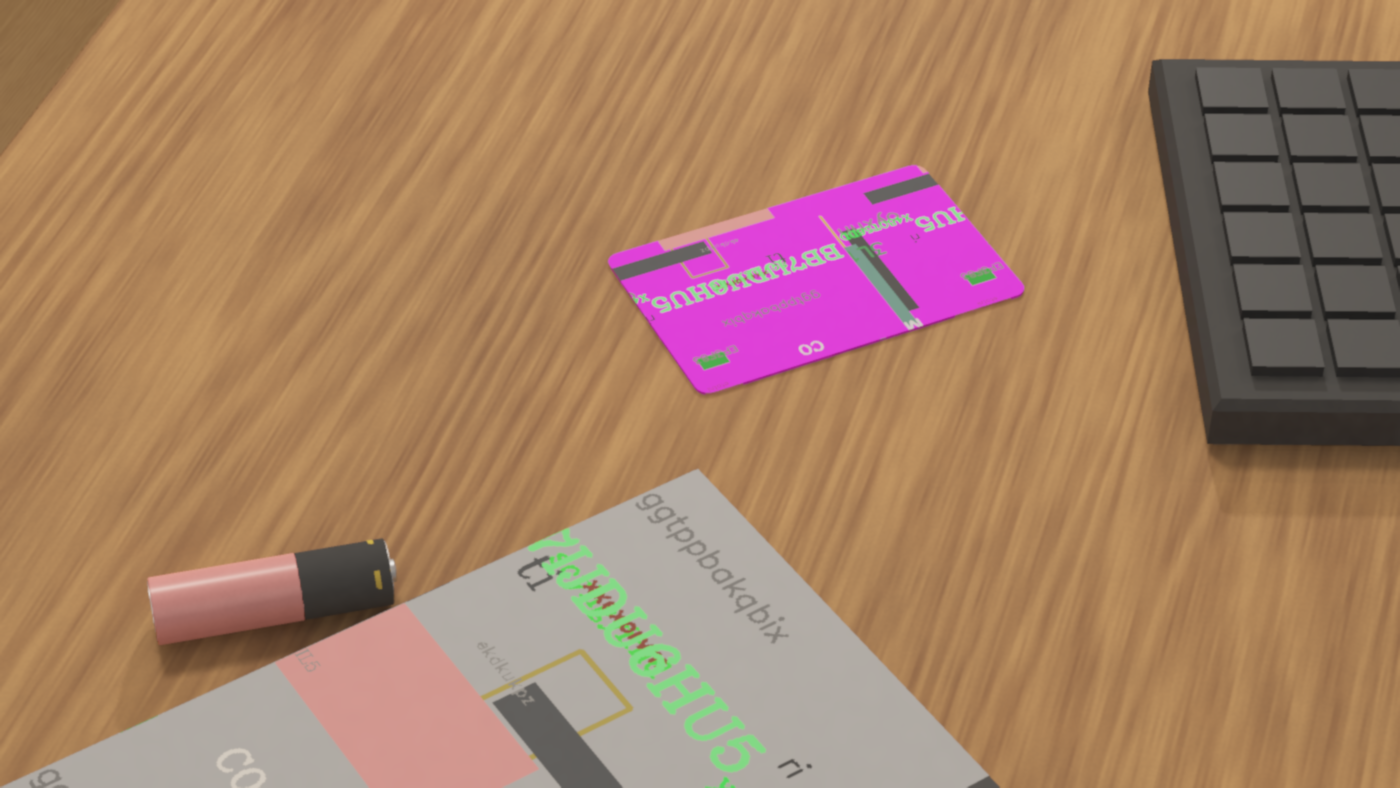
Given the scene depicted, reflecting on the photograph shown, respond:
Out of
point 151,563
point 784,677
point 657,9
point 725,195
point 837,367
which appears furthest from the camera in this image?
point 657,9

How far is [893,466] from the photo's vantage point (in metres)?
0.679

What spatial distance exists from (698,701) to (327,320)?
0.558 ft

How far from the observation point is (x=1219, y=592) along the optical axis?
2.138ft

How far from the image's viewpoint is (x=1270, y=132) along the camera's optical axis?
0.742 meters

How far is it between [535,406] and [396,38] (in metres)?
0.147

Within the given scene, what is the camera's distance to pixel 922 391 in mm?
698

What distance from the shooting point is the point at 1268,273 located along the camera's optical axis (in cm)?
70.3

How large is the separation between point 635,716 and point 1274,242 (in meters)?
0.215

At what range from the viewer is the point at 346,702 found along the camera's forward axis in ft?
1.930

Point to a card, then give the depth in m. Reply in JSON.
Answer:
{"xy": [813, 278], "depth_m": 0.725}

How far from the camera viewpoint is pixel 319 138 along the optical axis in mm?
765

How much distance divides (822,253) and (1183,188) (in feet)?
0.288

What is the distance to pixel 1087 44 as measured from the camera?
0.796m

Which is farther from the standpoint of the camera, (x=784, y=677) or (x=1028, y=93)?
(x=1028, y=93)

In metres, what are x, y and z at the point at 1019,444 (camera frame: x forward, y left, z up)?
(0.685, -0.072, -0.011)

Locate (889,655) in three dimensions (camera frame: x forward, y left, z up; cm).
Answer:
(63.8, -4.0, -5.5)

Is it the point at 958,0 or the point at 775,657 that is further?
the point at 958,0
